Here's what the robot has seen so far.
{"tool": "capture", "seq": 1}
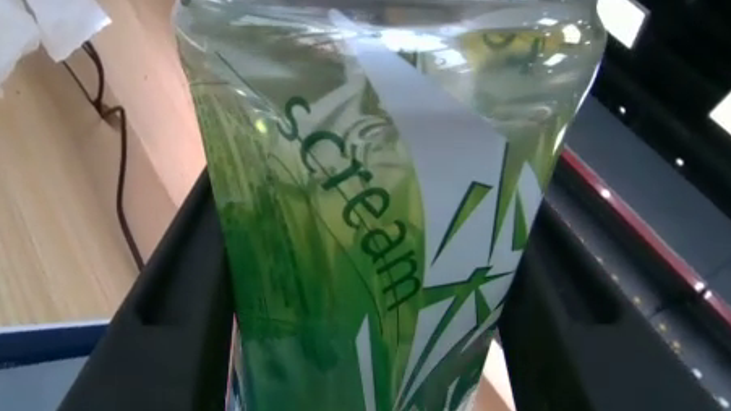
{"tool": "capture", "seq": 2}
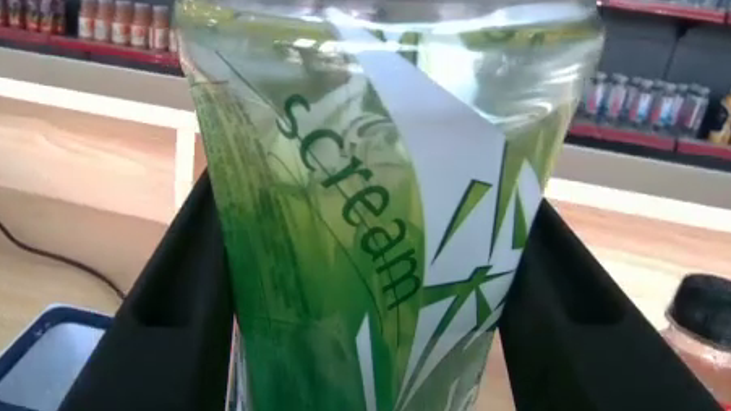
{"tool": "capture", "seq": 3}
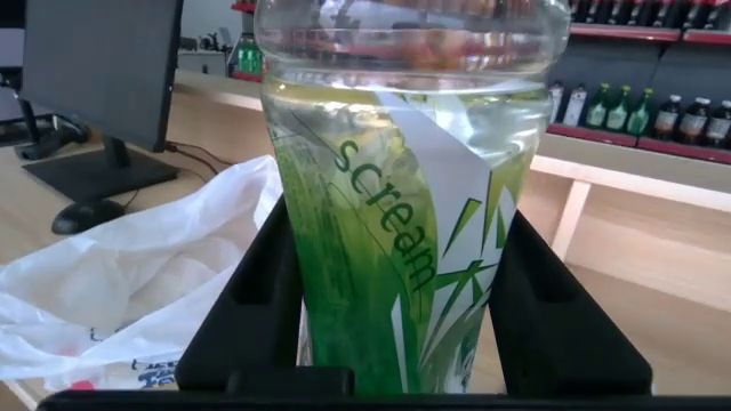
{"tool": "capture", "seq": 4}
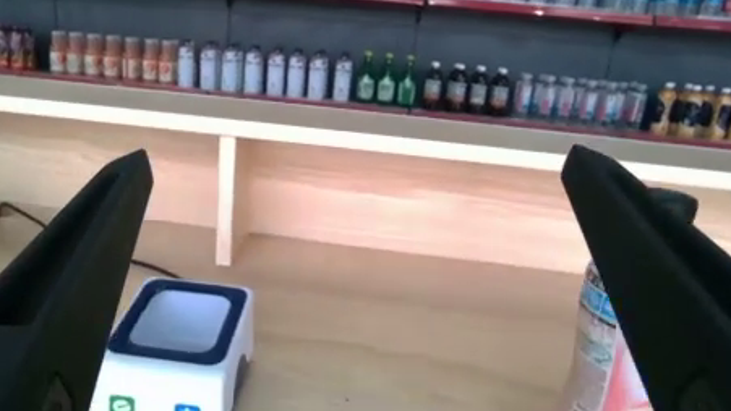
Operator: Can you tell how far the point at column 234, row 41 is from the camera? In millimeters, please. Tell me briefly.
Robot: The point at column 234, row 41 sits about 2037 mm away.
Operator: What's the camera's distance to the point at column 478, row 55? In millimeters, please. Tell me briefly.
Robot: Its depth is about 1956 mm.
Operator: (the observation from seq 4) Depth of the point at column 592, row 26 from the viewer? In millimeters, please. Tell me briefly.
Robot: Estimated at 1882 mm.
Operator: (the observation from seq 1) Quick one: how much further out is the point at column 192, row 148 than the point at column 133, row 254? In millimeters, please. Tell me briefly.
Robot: My estimate is 153 mm.
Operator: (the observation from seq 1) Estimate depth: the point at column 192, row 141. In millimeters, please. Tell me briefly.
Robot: Roughly 524 mm from the viewpoint.
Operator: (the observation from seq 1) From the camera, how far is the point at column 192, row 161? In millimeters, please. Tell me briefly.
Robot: 517 mm or so.
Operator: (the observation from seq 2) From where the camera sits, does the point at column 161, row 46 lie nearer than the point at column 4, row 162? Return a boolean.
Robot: false
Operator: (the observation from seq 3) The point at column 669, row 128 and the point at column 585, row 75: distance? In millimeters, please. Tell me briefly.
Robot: Approximately 435 mm.
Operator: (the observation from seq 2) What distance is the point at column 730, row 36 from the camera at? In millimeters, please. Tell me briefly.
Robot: The camera is 1699 mm from the point at column 730, row 36.
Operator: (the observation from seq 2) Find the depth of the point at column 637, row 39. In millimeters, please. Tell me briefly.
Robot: It's 1738 mm away.
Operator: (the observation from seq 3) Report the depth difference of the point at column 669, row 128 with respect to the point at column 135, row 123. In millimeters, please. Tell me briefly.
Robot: Approximately 793 mm.
